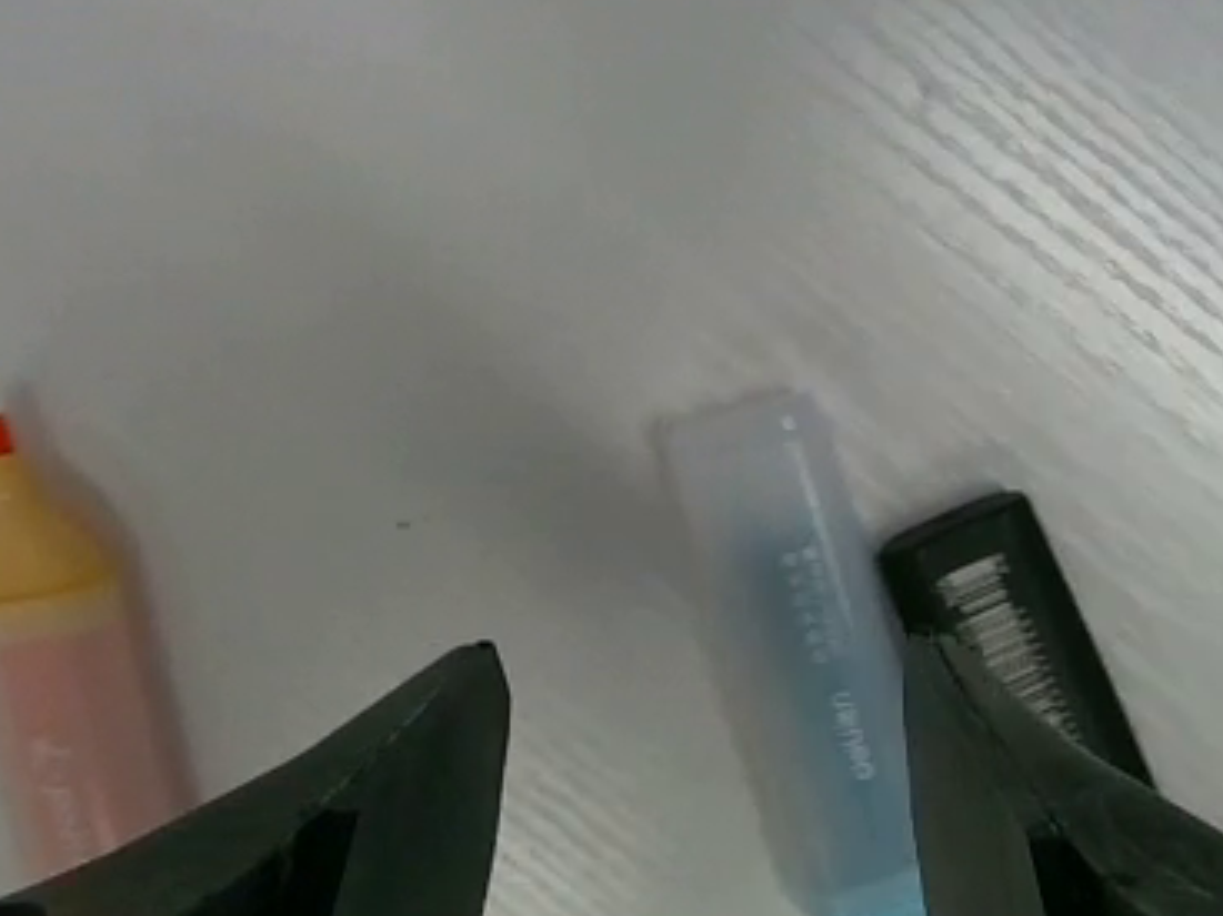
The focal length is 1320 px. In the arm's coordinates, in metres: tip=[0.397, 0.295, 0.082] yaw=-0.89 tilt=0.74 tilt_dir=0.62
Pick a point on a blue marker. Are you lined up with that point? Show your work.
Blue marker: at (798, 621)
Where the gripper would land if it went straight down: (698, 579)
Offset right in the image ≈ 0.014 m
Offset up in the image ≈ -0.005 m
Image right, in the arm's axes = (cos(yaw), sin(yaw)) = (cos(-0.89), sin(-0.89)) = (0.629, -0.777)
Image up, in the arm's axes = (-sin(yaw), cos(yaw)) = (0.777, 0.629)
Move = offset right × image right + offset up × image up = 0.014 × (0.629, -0.777) + (-0.005) × (0.777, 0.629) = (0.005, -0.014) m
Target = tip + move = (0.397, 0.295) + (0.005, -0.014) = (0.402, 0.281) m
Distance to move = √(0.005² + (-0.014)²) = 0.015 m
Lined up (within 0.02 m)? 0.015 < 0.02, so yes
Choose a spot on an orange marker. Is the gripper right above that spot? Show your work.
Orange marker: at (88, 767)
Where the gripper would land if it went straight down: (698, 579)
Offset right in the image ≈ -0.088 m
Offset up in the image ≈ -0.024 m
Image right, in the arm's axes = (cos(yaw), sin(yaw)) = (cos(-0.89), sin(-0.89)) = (0.629, -0.777)
Image up, in the arm's axes = (-sin(yaw), cos(yaw)) = (0.777, 0.629)
Move = offset right × image right + offset up × image up = -0.088 × (0.629, -0.777) + (-0.024) × (0.777, 0.629) = (-0.074, 0.053) m
Target = tip + move = (0.397, 0.295) + (-0.074, 0.053) = (0.323, 0.348) m
Distance to move = √((-0.074)² + 0.053²) = 0.091 m
Lined up (within 0.02 m)? 0.091 ≥ 0.02, so no
